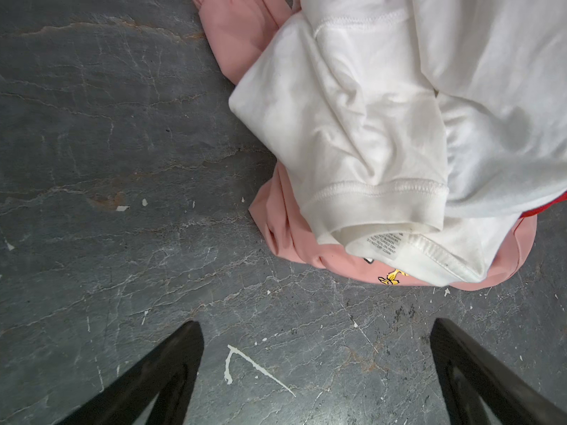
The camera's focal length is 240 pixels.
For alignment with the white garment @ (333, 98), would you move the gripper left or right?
right
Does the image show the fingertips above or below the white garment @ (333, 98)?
below
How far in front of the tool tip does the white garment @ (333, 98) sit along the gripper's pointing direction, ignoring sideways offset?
11.9 centimetres
